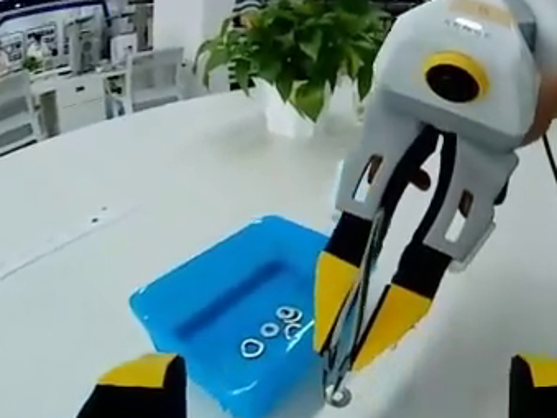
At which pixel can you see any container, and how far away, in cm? (209, 295), 29.8 cm
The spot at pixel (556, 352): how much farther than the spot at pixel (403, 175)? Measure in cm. About 4.3 cm
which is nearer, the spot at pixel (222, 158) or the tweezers The tweezers
